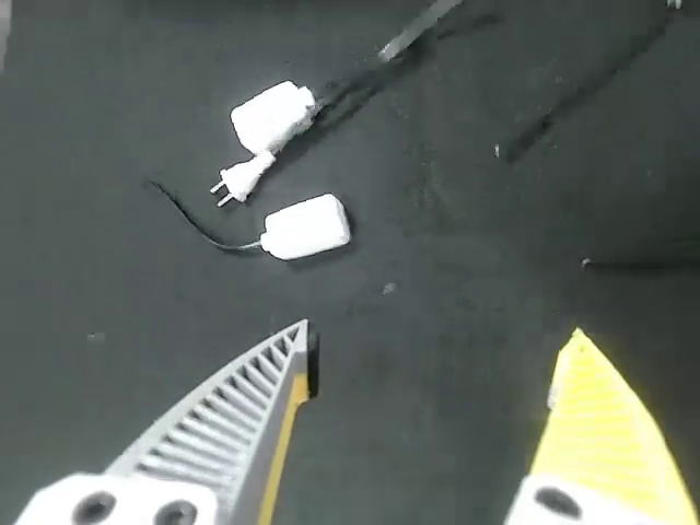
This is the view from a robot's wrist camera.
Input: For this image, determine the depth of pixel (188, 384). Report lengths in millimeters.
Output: 341 millimeters
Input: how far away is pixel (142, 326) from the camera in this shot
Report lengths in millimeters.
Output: 363 millimeters
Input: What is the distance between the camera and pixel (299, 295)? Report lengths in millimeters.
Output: 329 millimeters
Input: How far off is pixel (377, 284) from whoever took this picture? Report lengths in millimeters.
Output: 315 millimeters
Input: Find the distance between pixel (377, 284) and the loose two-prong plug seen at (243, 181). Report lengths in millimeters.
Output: 123 millimeters
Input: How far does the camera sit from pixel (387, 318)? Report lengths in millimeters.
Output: 308 millimeters
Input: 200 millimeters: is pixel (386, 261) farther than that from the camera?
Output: Yes
